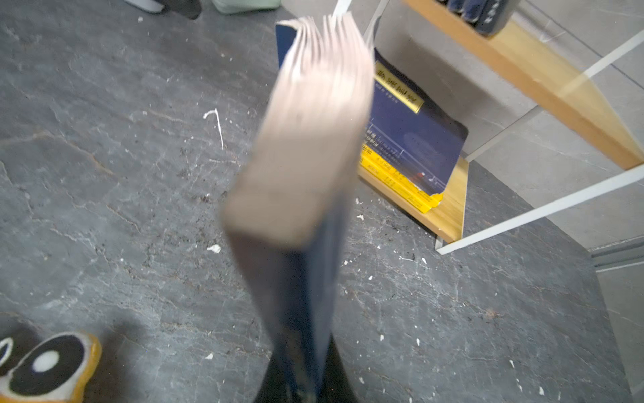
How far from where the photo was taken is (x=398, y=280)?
301 mm

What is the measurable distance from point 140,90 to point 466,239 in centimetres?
47.7

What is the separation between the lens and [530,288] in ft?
1.273

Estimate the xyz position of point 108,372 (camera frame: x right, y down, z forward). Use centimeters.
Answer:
(-15.1, 12.2, 17.2)

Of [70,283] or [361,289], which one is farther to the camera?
[361,289]

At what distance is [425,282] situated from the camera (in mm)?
316

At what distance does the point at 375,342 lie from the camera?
25.3cm

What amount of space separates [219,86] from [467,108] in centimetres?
51.1

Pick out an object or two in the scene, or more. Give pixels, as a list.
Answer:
- navy book [306, 156]

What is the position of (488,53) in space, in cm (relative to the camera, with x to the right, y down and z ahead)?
(14.8, -11.3, 18.3)

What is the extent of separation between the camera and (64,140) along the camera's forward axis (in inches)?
9.42

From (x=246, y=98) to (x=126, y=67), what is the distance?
159 millimetres

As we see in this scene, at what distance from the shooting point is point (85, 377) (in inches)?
5.41

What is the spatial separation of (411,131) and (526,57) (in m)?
0.120

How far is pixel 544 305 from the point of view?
38.1 cm

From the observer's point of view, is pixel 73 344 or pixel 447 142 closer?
pixel 73 344

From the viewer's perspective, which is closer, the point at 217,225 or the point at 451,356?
the point at 217,225

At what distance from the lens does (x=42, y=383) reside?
0.406 ft
